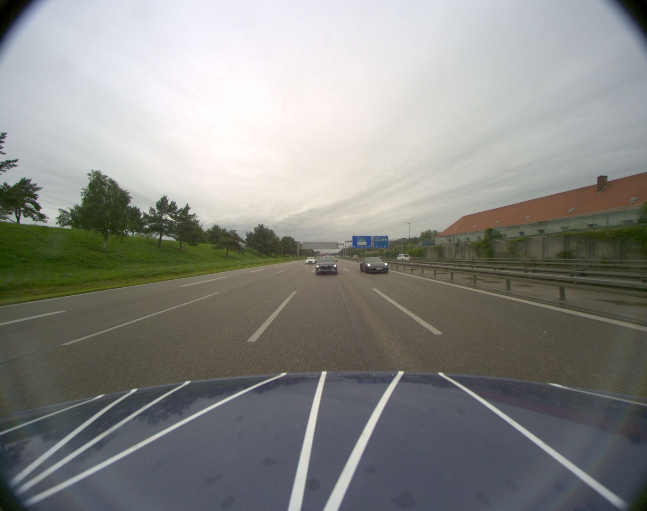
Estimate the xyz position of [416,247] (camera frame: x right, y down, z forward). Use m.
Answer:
(31.17, -3.65, 76.85)

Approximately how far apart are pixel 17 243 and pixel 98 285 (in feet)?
43.7

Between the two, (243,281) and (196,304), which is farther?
(243,281)

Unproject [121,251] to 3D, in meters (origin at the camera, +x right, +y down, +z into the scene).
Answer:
(-26.79, -0.87, 29.90)

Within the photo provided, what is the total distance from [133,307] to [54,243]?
26.5 metres

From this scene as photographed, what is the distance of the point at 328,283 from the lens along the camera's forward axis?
43.6 feet

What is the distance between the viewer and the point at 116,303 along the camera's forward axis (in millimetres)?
9108

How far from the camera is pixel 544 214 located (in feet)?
125

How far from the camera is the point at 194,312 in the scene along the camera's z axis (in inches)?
283

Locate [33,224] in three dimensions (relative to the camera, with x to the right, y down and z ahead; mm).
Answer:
(-34282, -3925, 26762)

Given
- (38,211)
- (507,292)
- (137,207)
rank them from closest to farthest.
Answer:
(507,292)
(38,211)
(137,207)

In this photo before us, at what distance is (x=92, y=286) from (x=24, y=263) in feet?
31.5

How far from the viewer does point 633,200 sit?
2778cm

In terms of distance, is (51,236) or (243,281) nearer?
(243,281)

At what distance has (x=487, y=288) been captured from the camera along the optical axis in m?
9.93

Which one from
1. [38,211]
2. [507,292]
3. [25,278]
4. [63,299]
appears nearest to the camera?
[507,292]

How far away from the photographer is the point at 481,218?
53432 millimetres

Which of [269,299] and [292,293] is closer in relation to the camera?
[269,299]

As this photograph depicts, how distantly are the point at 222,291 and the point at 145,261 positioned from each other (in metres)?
26.1

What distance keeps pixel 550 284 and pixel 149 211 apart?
47.8 m

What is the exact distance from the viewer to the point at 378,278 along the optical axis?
14776 millimetres

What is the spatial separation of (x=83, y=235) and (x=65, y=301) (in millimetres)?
28072

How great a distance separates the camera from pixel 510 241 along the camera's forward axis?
34.6 m
